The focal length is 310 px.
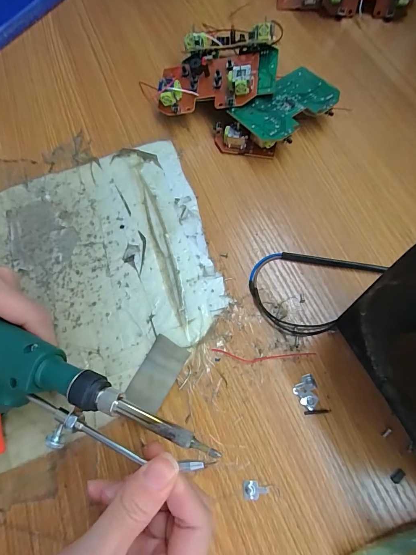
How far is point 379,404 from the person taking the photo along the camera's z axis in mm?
198

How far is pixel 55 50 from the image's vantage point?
0.372 m

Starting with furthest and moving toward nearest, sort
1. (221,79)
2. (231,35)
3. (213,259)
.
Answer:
(231,35) > (221,79) > (213,259)

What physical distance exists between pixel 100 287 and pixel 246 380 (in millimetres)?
130

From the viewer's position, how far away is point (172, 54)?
355 mm

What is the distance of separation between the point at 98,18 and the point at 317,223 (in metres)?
0.373

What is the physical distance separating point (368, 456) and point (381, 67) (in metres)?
0.375

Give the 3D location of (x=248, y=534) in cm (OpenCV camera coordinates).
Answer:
(2.4, 15.1, 17.3)

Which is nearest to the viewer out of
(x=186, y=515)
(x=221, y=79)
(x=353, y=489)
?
(x=186, y=515)

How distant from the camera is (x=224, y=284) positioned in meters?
0.239

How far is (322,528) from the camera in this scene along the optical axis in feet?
0.567

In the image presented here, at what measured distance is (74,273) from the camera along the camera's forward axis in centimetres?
25.0

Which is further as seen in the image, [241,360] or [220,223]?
[220,223]

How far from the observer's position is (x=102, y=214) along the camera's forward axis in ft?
0.888

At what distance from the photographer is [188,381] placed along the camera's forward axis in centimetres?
21.1

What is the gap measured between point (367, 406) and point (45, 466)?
0.211m

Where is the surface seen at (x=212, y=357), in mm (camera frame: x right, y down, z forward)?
(3, 58, 217)

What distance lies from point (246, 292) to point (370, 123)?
20.5cm

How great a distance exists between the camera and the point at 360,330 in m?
0.204

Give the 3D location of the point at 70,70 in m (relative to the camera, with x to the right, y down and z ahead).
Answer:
(-0.150, -0.221, 0.356)

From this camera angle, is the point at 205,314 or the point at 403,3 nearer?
the point at 205,314

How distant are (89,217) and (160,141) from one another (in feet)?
0.324

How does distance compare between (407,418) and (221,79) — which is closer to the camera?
(407,418)
